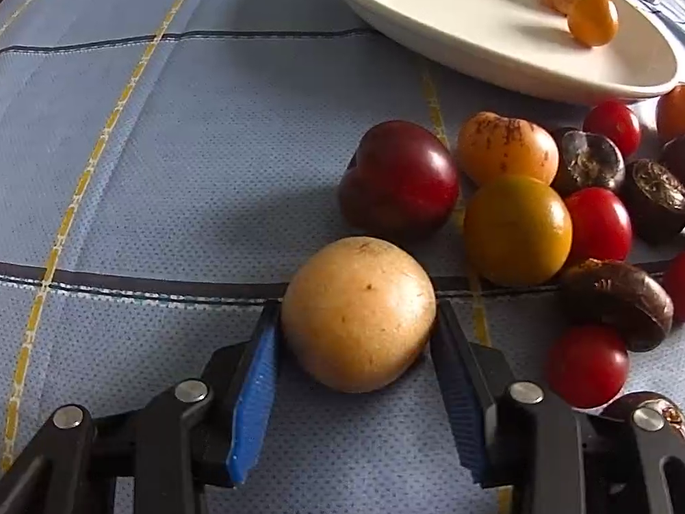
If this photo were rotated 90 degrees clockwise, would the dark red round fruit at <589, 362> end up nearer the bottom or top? Bottom
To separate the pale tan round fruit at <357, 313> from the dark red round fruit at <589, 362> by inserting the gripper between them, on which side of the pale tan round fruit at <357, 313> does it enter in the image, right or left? Right
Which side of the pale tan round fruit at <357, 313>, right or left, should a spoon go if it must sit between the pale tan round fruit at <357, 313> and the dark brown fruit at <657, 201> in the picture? Right
